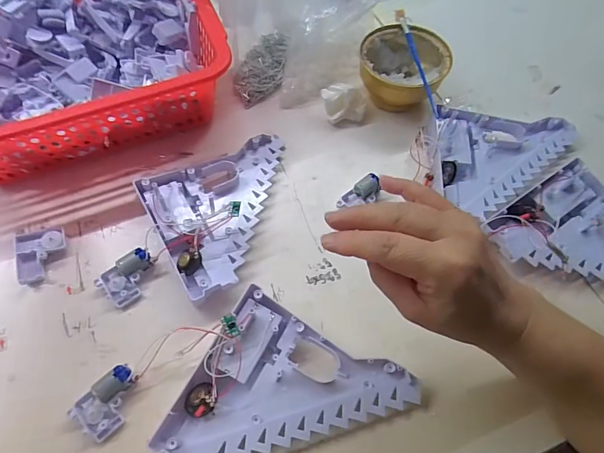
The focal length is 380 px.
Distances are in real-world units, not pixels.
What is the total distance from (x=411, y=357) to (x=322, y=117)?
27.7cm

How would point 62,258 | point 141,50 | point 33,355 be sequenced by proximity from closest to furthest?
point 33,355 < point 62,258 < point 141,50

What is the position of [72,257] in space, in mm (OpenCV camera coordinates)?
(-217, 30, 357)

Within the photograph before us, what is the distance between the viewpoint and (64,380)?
304 millimetres

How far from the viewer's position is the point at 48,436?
11.24 inches

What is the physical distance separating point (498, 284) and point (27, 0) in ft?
1.651

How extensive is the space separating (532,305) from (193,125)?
14.16 inches

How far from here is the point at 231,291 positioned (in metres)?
0.338

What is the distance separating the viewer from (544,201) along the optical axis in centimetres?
36.4

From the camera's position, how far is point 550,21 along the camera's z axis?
59.2 centimetres

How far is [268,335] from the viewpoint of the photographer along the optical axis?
30.5 cm

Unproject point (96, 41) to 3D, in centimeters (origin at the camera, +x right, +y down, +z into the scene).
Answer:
(-22.5, -20.2, 41.2)

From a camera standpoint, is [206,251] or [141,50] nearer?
[206,251]

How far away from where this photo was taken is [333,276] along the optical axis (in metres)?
0.349

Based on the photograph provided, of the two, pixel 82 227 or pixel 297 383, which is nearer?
pixel 297 383

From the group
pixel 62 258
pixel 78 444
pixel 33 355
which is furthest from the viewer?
pixel 62 258

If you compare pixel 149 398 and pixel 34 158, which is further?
pixel 34 158

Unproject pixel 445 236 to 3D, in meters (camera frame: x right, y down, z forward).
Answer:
(0.080, 0.006, 0.211)

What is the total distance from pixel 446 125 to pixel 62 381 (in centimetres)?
42.8

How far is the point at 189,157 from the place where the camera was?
1.357 feet

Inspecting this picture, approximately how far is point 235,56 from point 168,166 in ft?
0.503

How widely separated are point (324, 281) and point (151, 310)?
0.516 ft

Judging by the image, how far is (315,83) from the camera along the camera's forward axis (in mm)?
450
